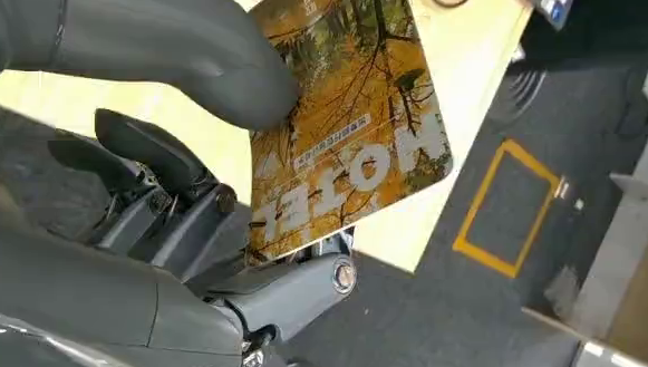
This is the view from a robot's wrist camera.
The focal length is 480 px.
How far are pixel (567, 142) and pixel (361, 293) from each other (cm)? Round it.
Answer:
134 centimeters
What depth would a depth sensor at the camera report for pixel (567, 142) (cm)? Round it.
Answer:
234 centimeters
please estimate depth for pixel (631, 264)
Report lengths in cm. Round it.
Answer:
266 centimeters
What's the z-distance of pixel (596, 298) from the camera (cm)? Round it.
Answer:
271 centimeters
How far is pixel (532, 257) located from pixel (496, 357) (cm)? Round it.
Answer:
53 centimeters
